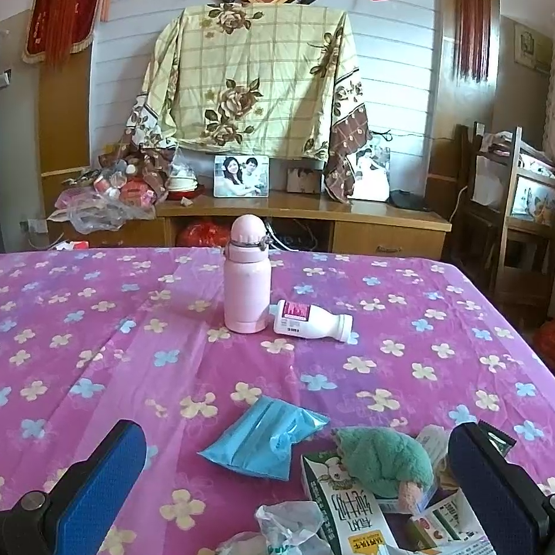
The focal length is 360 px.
Prompt: If someone said the blue packet @ (258, 443) is nearer the camera than the pink flask, would they be wrong or right?
Response: right

Prompt: With y measured upward from the image's bottom edge, is the y of the white bottle @ (307, 321) greater than the y of the blue packet @ (258, 443)?
Response: yes

